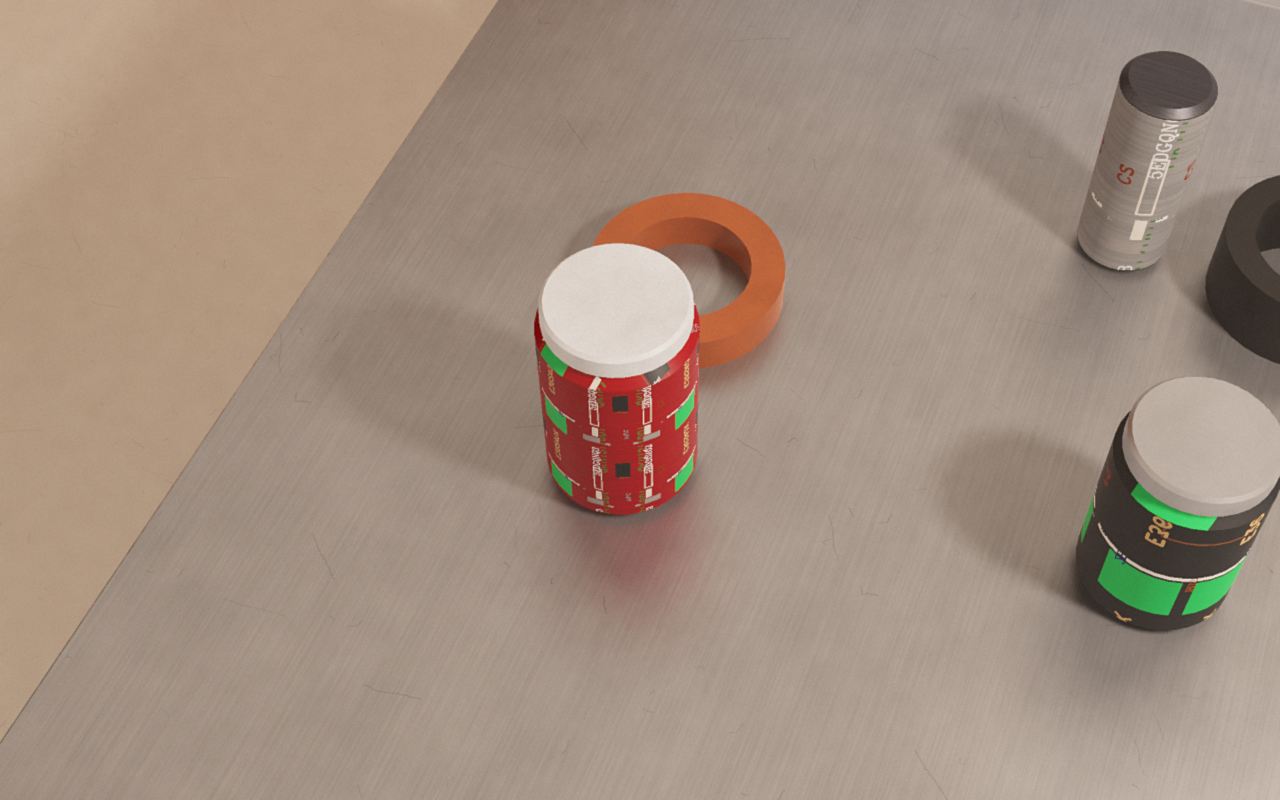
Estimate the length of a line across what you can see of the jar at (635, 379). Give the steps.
Real size: about 8.0 cm
Edge pixels: (539, 379), (698, 379)
Apparent size = 698 - 539 = 159 px
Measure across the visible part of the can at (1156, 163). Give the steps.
Real size: about 5.2 cm
Edge pixels: (1100, 145), (1190, 175)
Apparent size = sqrt((1190 - 1100)^2 + (175 - 145)^2) = 95 px
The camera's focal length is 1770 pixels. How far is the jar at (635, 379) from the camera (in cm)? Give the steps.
Distance from the camera = focal length * real size / apparent size = 1770 * 8.0 / 159 = 89.1 cm
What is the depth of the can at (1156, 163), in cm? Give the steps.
Distance from the camera = focal length * real size / apparent size = 1770 * 5.2 / 95 = 96.9 cm
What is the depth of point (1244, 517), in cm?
83.0
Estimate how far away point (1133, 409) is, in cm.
84.7
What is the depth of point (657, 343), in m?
0.855
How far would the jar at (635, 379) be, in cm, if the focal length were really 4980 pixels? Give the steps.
Distance from the camera = focal length * real size / apparent size = 4980 * 8.0 / 159 = 250.6 cm
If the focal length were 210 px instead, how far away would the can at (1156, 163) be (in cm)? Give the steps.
Distance from the camera = focal length * real size / apparent size = 210 * 5.2 / 95 = 11.5 cm
